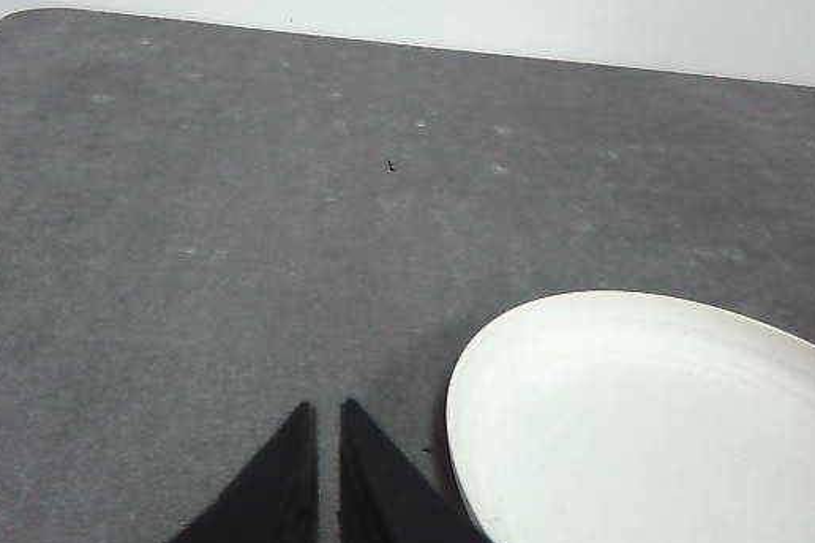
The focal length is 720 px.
Determine the lateral and vertical displacement of the end effector required to align it with the white plate at pixel column 635, row 434 in the end effector's frame. Reply in plain English. -> Just 12.4 centimetres right and 10.3 centimetres down.
How far does the arm still need to advance before the fingertips are even with the white plate at pixel column 635, row 434? Reply in plain English. -> Close to 14.4 centimetres.
